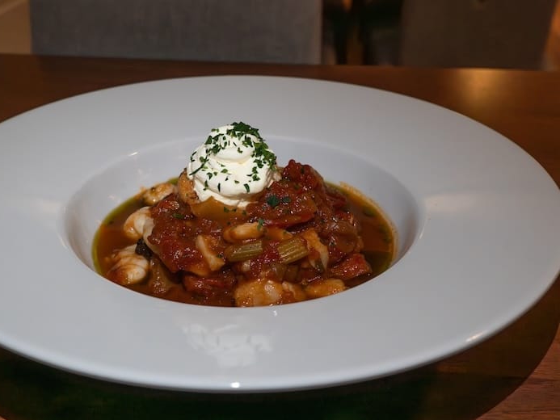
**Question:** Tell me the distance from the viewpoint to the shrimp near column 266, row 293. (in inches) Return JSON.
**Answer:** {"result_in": 17.4}

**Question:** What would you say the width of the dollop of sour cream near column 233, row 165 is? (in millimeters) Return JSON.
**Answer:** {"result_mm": 42}

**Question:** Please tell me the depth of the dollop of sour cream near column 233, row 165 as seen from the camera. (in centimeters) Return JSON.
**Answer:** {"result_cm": 47.4}

